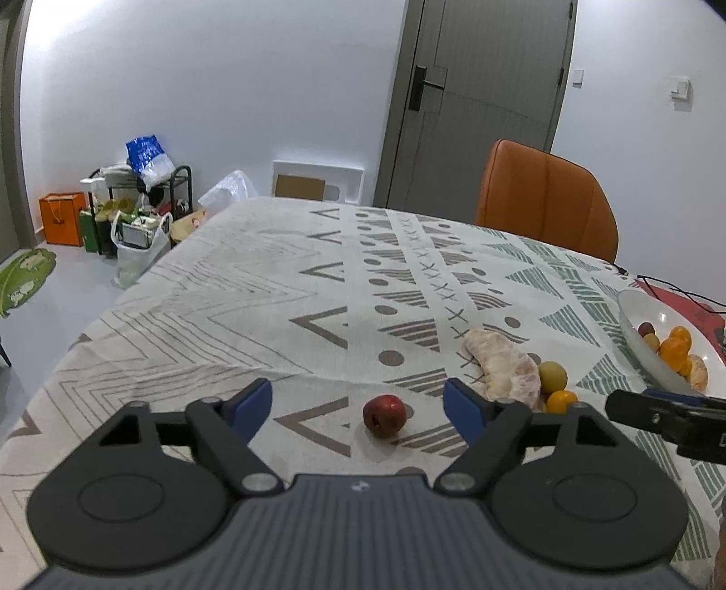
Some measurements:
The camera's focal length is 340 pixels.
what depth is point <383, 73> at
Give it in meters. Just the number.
1.308
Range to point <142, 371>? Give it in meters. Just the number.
0.182
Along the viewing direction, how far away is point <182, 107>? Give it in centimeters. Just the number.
135.1
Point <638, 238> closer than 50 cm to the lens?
no
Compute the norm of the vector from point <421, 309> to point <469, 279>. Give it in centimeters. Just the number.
9.2
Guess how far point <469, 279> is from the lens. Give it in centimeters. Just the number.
34.0
